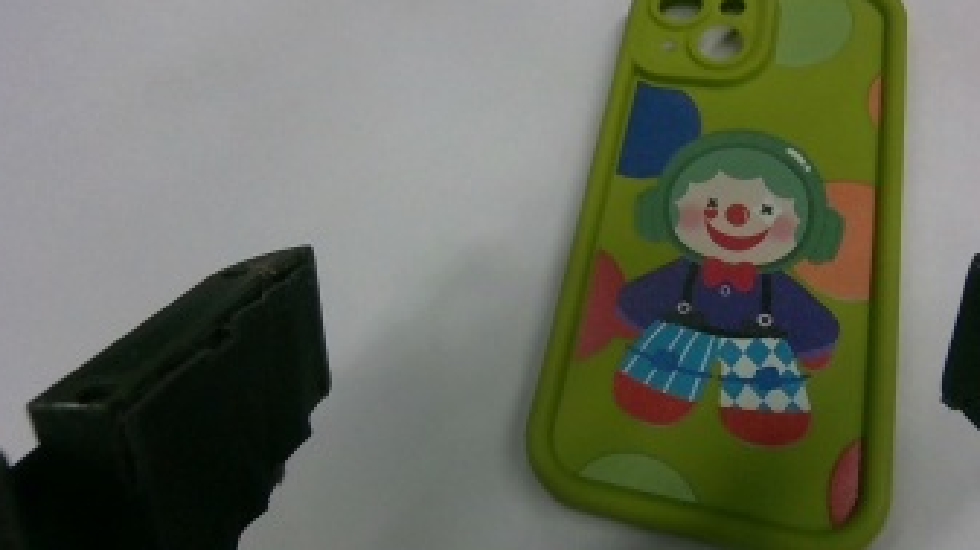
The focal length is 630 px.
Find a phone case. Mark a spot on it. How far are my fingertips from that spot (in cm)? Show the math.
Where the fingertips would meet: pixel (629, 292), depth ≈ 11.4 cm
Phone case: pixel (711, 420), depth ≈ 13.4 cm
Forward = object depth - fingertip depth = 13.4 - 11.4 = 2.0 cm
Right of the fingertips ≈ 1.9 cm
Down from the fingertips ≈ 2.9 cm
Total distance = √(forward² + right² + down²) = √(2.0² + 1.9² + 2.9²) = 4.0 cm
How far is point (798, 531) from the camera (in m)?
0.123
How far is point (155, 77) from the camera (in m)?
0.223
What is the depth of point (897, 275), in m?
0.141
